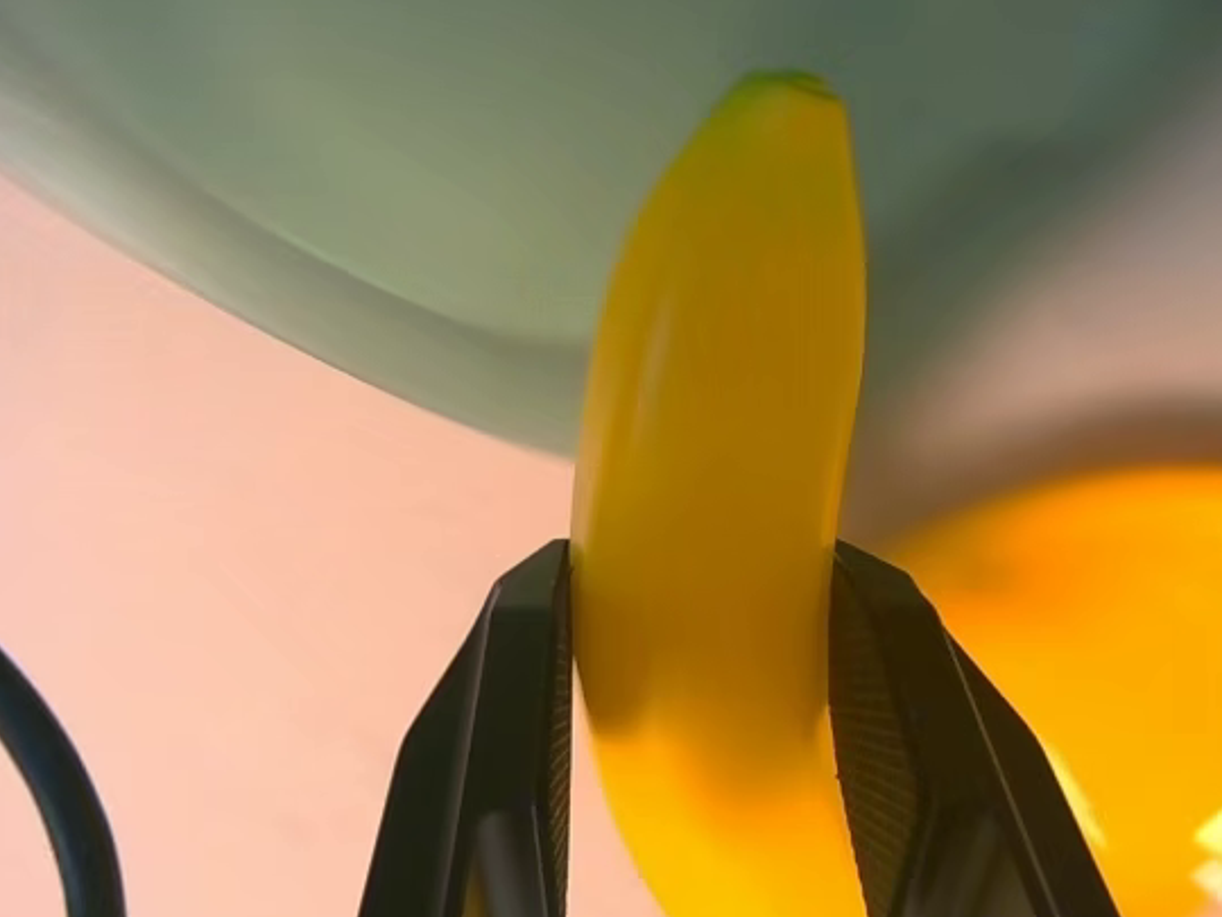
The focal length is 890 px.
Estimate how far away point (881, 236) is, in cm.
15.8
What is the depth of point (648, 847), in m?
0.120
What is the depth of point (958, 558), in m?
0.188
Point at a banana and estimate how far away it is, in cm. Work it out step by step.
Position in the image: (716, 492)
Edge pixels: (573, 520), (838, 518)
Apparent size = √((838 − 573)² + (520 − 518)²) = 265 px
Real size ≈ 3.4 cm
Depth = focal length × real size / apparent size = 890 × 3.4 / 265 = 11.4 cm
